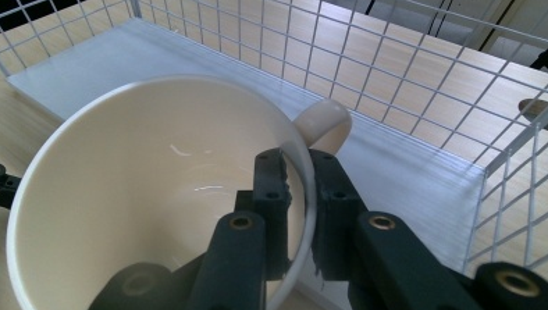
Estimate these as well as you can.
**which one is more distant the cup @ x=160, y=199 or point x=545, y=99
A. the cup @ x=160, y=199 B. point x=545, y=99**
B.

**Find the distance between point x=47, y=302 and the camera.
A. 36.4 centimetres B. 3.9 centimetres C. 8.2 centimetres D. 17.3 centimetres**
C.

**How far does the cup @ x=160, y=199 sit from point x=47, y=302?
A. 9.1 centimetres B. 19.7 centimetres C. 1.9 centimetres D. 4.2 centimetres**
A.

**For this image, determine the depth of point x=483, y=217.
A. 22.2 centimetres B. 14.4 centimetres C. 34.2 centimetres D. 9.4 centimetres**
A.

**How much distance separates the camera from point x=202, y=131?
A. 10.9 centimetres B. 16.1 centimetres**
B.

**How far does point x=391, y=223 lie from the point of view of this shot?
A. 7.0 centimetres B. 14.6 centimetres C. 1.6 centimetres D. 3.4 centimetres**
A.

